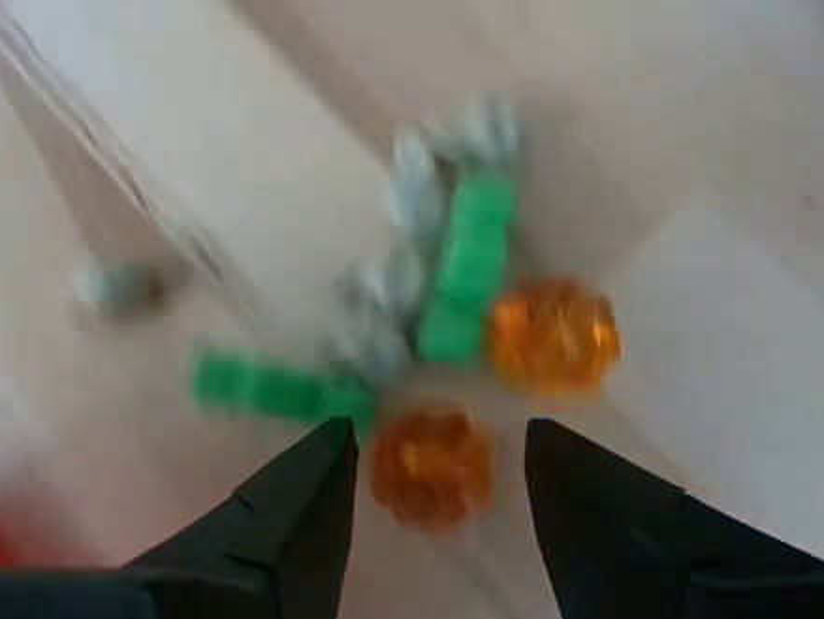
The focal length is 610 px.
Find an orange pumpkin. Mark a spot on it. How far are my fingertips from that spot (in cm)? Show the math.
Where the fingertips would meet: at (449, 450), depth ≈ 11.0 cm
Orange pumpkin: at (433, 458), depth ≈ 11.3 cm
Forward = object depth - fingertip depth = 11.3 - 11.0 = 0.3 cm
Right of the fingertips ≈ -0.3 cm
Down from the fingertips ≈ 0.2 cm
Straight-line distance = √(forward² + right² + down²) = √(0.3² + (-0.3)² + 0.2²) = 0.5 cm
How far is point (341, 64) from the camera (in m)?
0.129
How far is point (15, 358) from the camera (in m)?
0.126
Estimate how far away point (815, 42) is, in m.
0.124
